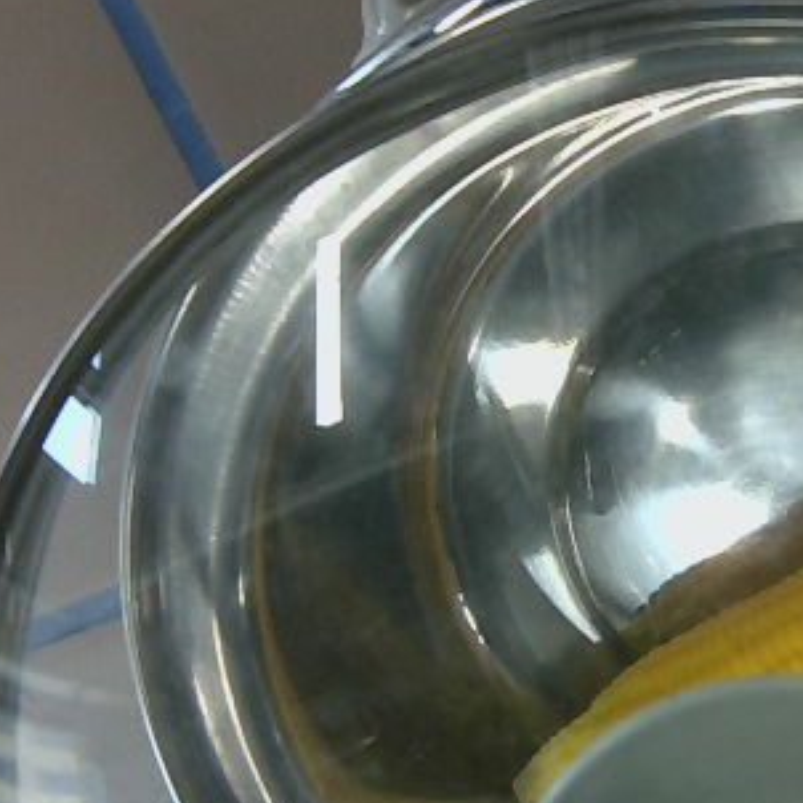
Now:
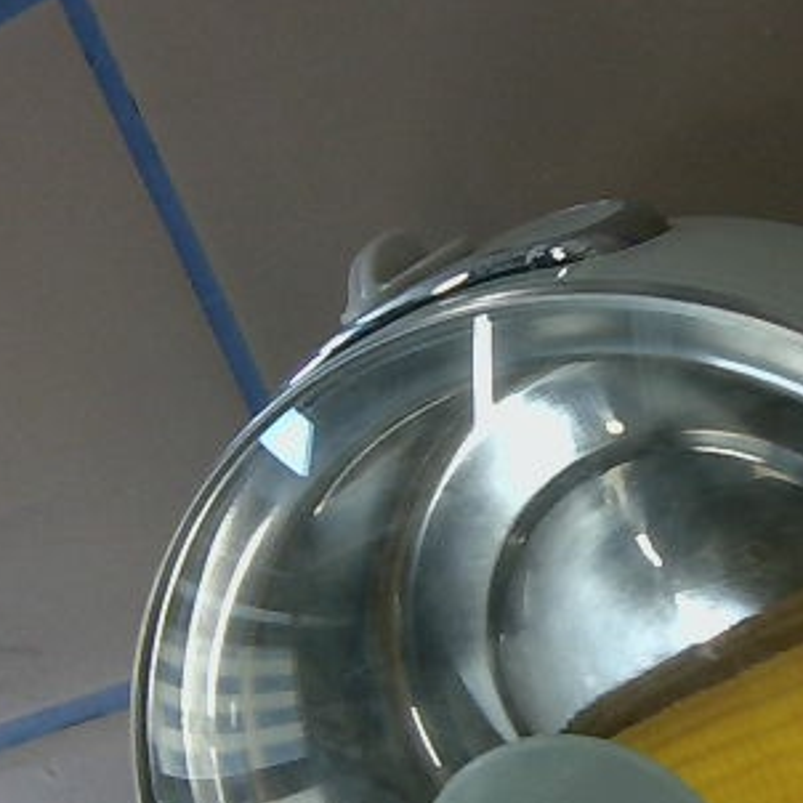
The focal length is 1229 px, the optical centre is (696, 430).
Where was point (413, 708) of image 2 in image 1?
[461, 600]
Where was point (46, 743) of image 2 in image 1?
hidden
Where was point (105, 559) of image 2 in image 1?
hidden
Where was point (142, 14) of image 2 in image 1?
out of view
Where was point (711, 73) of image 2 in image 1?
out of view
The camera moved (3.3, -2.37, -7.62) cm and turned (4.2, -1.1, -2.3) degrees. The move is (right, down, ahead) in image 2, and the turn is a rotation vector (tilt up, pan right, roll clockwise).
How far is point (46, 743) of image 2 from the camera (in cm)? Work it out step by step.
Match in image 1: hidden, so can't triangulate
Depth by eye ≈ 48.6 cm
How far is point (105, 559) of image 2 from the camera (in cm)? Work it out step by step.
Match in image 1: hidden, so can't triangulate
Depth by eye ≈ 45.9 cm
